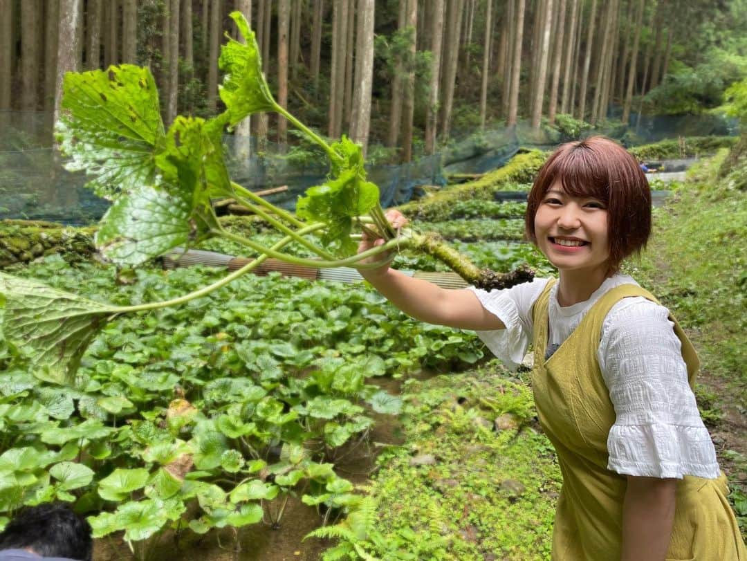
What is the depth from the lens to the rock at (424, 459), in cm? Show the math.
Edge pixels: (409, 460), (436, 459)
Actual span across the line of sight ≈ 12.7 cm
Span in pixels = √((436 − 409)² + (460 − 459)²) = 27 px
Focal length ≈ 560 px
Depth = focal length × actual span ÷ span in pixels = 560 × 12.7 ÷ 27 = 263.4 cm
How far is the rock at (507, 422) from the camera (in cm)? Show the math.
Edge pixels: (493, 421), (519, 421)
Actual span across the line of sight ≈ 13.7 cm
Span in pixels = 519 − 493 = 26 px
Depth = focal length × actual span ÷ span in pixels = 560 × 13.7 ÷ 26 = 295.1 cm
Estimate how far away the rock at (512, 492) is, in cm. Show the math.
Edge pixels: (504, 480), (520, 498)
Actual span across the line of sight ≈ 10.9 cm
Span in pixels = √((520 − 504)² + (498 − 480)²) = 24 px
Depth = focal length × actual span ÷ span in pixels = 560 × 10.9 ÷ 24 = 254.3 cm
